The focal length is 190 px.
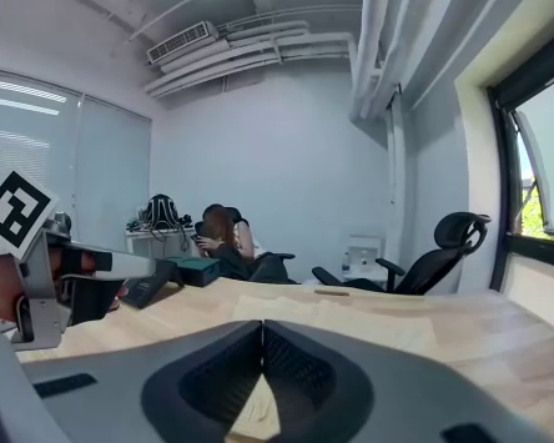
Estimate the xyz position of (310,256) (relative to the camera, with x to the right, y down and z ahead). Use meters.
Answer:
(0.367, 0.384, 2.047)

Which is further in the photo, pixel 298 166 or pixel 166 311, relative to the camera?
pixel 298 166

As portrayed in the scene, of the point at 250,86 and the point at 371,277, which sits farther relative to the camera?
the point at 250,86

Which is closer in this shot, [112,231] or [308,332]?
[308,332]

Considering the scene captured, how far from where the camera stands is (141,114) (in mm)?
2248

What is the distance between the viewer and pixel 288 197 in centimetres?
209.6

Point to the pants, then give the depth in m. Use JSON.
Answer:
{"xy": [362, 308], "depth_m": 0.490}

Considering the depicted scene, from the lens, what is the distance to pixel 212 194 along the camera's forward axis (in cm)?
234.5

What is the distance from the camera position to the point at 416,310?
0.46m

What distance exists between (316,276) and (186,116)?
112.94 inches

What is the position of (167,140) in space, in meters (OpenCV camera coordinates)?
(-1.690, -1.293, 2.546)

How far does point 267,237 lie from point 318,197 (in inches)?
28.79

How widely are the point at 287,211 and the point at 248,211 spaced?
18.41 inches

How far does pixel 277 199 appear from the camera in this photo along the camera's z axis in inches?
83.75

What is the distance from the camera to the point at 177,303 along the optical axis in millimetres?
481

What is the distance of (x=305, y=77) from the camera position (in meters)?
2.00

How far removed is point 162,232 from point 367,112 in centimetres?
256.7

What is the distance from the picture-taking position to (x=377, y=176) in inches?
72.72
